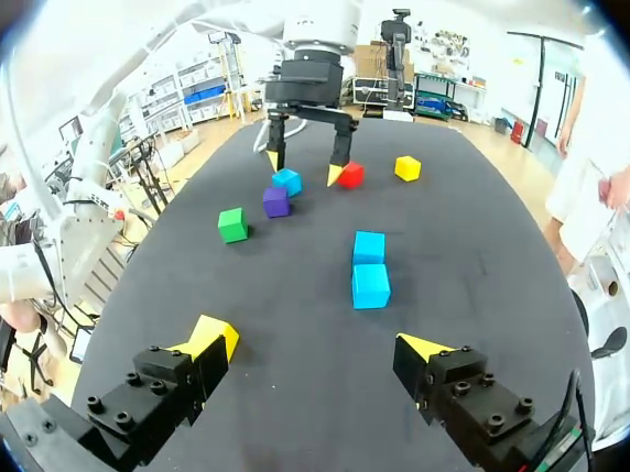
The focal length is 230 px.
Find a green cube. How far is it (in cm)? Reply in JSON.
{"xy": [231, 220], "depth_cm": 26.5}
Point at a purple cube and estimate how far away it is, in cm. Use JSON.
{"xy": [275, 202], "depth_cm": 29.1}
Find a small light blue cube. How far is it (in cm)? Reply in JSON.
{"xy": [285, 178], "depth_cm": 32.0}
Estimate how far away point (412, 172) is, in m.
0.341
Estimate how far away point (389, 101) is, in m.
2.107
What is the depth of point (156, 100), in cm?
312.5
